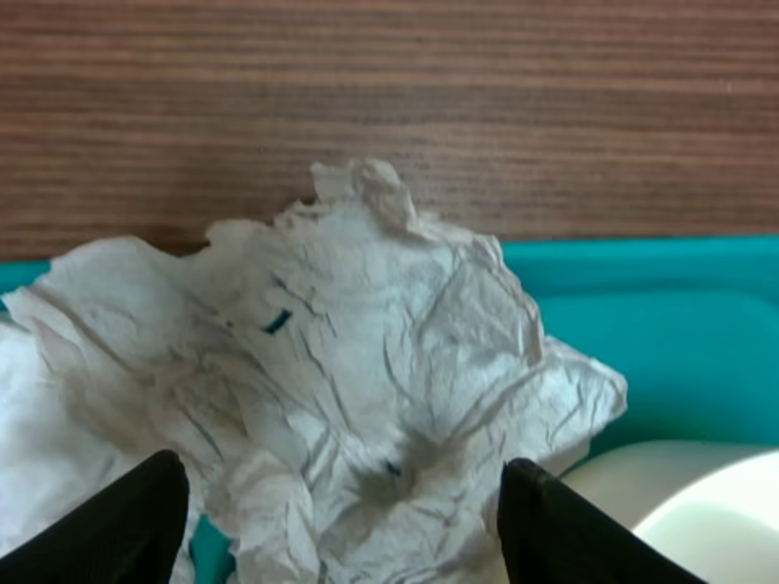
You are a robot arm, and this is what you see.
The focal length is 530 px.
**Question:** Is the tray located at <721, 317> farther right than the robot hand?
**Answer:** yes

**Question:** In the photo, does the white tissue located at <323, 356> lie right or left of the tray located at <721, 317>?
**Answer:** left

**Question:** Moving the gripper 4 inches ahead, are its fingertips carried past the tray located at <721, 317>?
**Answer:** yes

